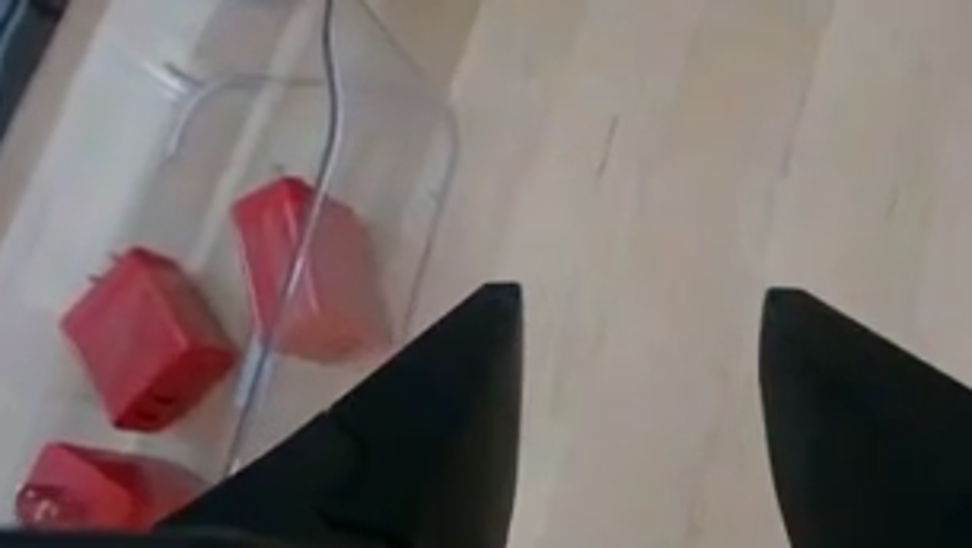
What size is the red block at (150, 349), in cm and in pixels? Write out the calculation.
Physical size ≈ 6.2 cm
Endpoints: (102, 274), (187, 406)
Apparent size = √((187 − 102)² + (406 − 274)²) = 157 px
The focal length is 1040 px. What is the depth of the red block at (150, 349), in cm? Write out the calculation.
Depth = focal length × physical size / apparent size = 1040 × 6.2 / 157 = 41.1 cm
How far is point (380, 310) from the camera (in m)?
0.386
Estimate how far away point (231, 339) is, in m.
0.411
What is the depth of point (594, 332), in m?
0.355
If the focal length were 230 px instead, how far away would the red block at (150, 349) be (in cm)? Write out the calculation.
Depth = focal length × physical size / apparent size = 230 × 6.2 / 157 = 9.1 cm
